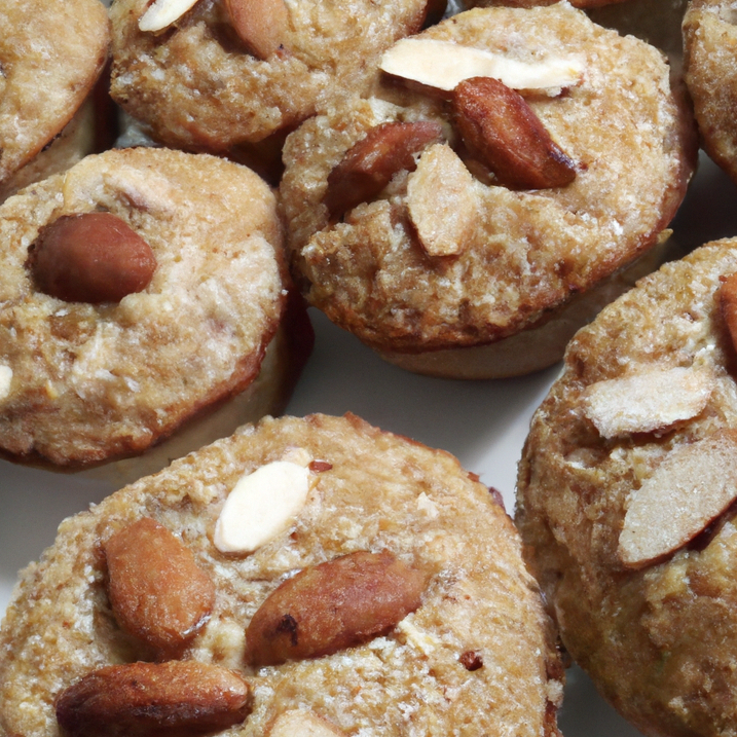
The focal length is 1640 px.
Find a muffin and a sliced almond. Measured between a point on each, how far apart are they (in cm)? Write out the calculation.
Muffin: pixel (485, 189), depth ≈ 19.3 cm
Sliced almond: pixel (476, 65), depth ≈ 19.7 cm
Difference across the image ≈ 1.5 cm
Depth difference = 19.7 - 19.3 = 0.4 cm
Distance = sqrt(difference across the image^2 + depth difference^2) = sqrt(1.5^2 + 0.4^2) = 1.6 cm
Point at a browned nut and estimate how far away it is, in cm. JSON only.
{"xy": [153, 702], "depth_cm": 16.3}
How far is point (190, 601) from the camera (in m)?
0.171
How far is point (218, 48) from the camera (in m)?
0.208
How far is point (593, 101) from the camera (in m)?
0.196
